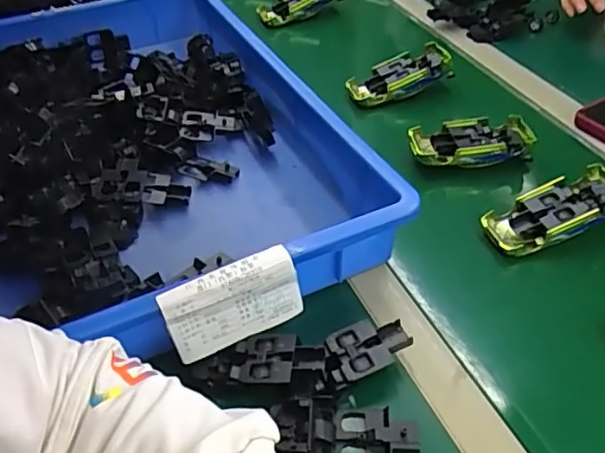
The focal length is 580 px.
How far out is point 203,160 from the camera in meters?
0.62

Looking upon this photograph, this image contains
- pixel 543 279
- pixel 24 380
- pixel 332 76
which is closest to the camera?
pixel 24 380

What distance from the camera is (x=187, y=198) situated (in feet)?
1.89

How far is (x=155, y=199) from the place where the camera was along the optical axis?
0.56 metres

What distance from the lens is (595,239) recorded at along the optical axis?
544 mm

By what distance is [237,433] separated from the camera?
29.6cm

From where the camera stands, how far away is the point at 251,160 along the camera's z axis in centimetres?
63.1

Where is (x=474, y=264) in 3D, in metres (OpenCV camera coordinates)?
(0.160, 0.036, 0.543)

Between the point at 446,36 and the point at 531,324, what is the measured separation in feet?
1.80

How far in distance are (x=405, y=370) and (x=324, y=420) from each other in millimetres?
81

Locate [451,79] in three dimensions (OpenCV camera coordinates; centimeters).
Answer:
(19.3, -18.9, 75.0)

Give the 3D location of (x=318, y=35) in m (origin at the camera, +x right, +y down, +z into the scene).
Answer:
(0.026, -0.308, 0.940)

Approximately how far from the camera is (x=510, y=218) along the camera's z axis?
1.860 ft

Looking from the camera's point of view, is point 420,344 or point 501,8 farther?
point 501,8

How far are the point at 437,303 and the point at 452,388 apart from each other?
0.296ft

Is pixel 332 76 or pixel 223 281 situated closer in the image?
pixel 223 281

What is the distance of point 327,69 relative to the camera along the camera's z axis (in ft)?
3.91

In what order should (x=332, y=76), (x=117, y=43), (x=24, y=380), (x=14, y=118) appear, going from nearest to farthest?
1. (x=24, y=380)
2. (x=14, y=118)
3. (x=117, y=43)
4. (x=332, y=76)

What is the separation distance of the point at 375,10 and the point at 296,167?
1.806 feet

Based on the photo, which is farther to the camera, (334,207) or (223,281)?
(334,207)

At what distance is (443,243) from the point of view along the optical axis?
0.56 m

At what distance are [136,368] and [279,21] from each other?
71.3 centimetres

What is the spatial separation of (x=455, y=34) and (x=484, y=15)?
0.05 meters
